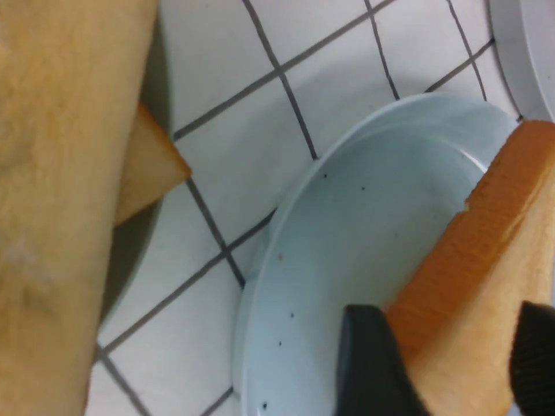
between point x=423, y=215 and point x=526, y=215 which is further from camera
point x=423, y=215
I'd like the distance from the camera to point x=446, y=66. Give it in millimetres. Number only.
226
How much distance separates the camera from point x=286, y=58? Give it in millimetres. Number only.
177
